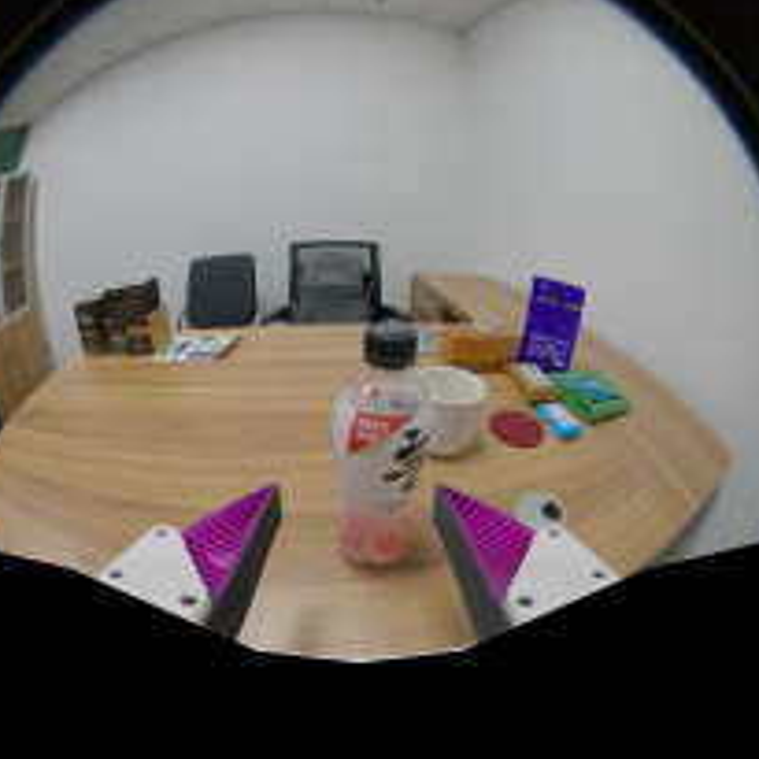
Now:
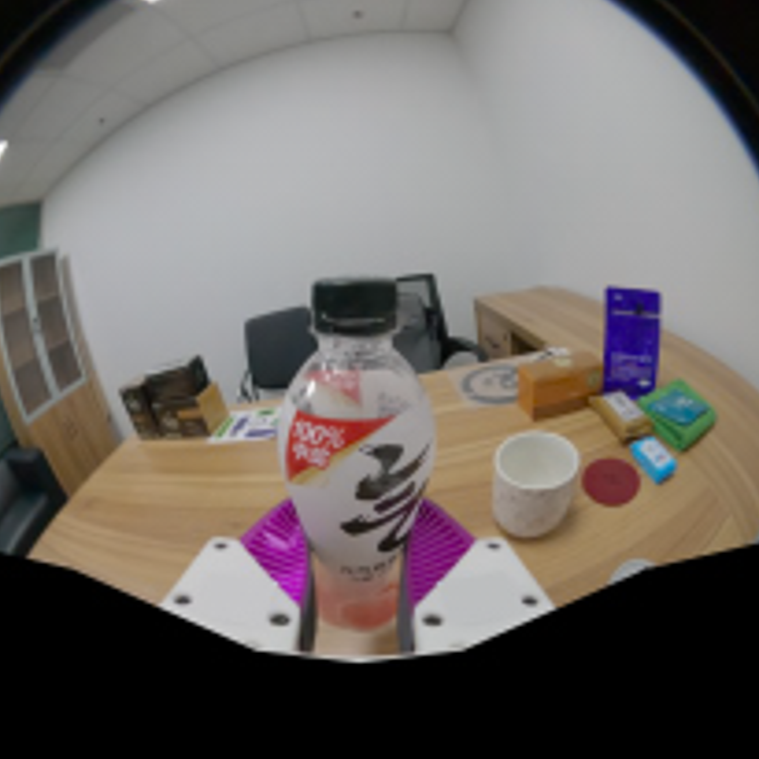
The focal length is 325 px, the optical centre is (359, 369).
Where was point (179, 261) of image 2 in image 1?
[140, 193]
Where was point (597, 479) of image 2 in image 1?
[504, 425]
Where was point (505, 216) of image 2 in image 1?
[459, 205]
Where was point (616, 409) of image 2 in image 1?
[527, 375]
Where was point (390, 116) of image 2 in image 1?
[375, 93]
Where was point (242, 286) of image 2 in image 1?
[194, 226]
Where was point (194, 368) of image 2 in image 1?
[150, 288]
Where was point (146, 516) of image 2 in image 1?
[90, 421]
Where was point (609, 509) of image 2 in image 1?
[513, 448]
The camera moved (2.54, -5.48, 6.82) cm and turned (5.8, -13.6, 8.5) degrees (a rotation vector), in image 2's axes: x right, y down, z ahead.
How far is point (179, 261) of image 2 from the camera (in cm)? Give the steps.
Match in image 1: (140, 193)
Lens distortion: too large to triangulate
Depth by eye ≈ 169.1 cm
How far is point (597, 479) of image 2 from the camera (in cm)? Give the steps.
Match in image 1: (504, 425)
Lens distortion: too large to triangulate
Depth by eye ≈ 30.9 cm
